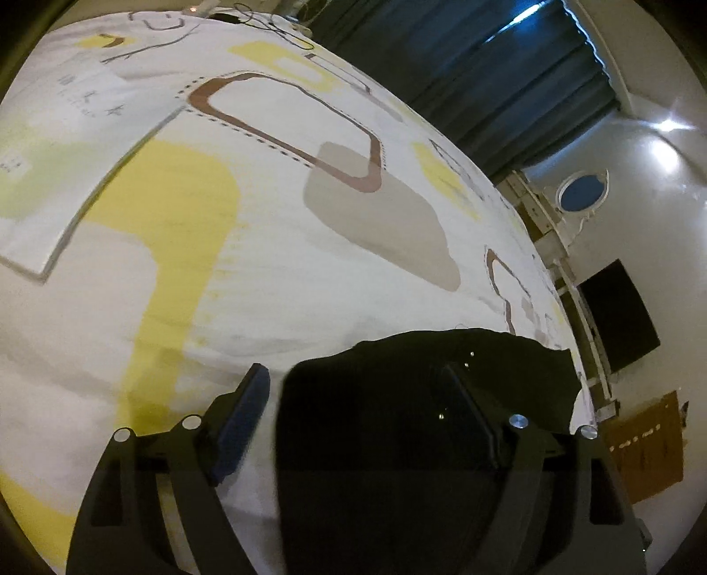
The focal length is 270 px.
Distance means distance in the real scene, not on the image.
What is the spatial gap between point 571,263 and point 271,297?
2.917 meters

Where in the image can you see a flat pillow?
(66, 154)

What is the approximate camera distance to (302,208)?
0.665ft

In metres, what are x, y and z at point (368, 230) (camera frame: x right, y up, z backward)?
(0.015, 0.062, -0.246)

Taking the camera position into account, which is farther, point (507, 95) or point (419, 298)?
point (507, 95)

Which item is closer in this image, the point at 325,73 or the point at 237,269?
the point at 237,269

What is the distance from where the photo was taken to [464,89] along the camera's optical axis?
2.488 metres

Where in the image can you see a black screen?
(619, 323)

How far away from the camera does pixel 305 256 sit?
18.2cm

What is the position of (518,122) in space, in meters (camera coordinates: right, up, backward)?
(2.321, 2.437, -2.642)

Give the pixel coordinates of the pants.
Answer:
(420,420)

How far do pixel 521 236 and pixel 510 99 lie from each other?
3146 millimetres

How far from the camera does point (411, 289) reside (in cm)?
24.3

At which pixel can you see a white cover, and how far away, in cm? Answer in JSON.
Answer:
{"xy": [265, 265], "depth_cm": 15.8}

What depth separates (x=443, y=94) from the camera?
259.9 centimetres

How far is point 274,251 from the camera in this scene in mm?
167

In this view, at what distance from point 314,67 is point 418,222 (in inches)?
20.38

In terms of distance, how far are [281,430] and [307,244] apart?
0.413ft

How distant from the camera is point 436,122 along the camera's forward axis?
9.573ft

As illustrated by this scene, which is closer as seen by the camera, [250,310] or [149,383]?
[149,383]

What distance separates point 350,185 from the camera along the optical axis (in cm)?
26.7
